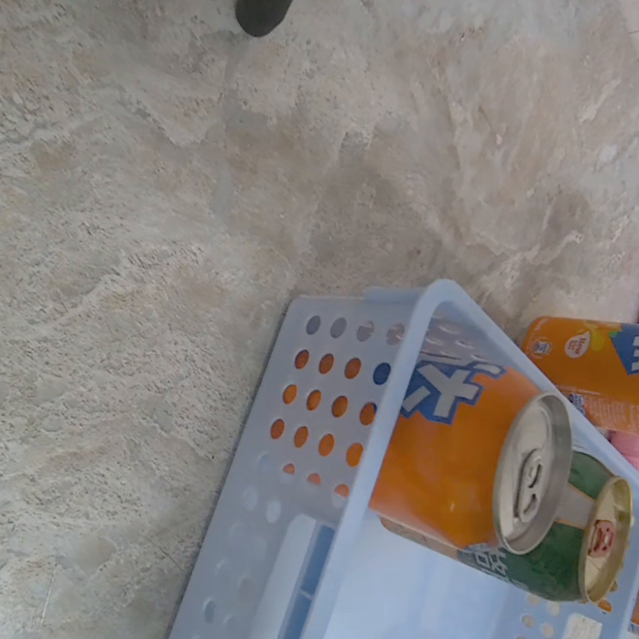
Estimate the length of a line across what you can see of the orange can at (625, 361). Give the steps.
True span: about 6.2 cm
Endpoints: (619, 430), (629, 324)
Apparent span = sqrt((629 - 619)^2 + (430 - 324)^2) = 106 px
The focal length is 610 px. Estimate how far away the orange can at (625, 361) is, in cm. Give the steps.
Distance = focal length * true span / apparent span = 610 * 6.2 / 106 = 35.7 cm
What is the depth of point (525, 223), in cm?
41.7
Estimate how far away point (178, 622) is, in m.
0.255
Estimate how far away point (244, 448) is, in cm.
26.4
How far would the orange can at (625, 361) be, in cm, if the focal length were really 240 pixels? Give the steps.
Distance = focal length * true span / apparent span = 240 * 6.2 / 106 = 14.0 cm
